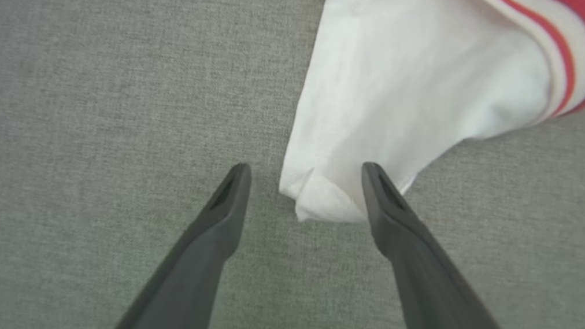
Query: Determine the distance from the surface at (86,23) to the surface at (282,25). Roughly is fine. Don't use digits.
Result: four inches
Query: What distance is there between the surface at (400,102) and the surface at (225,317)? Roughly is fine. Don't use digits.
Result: five inches
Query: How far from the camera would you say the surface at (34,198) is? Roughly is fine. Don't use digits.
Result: five inches
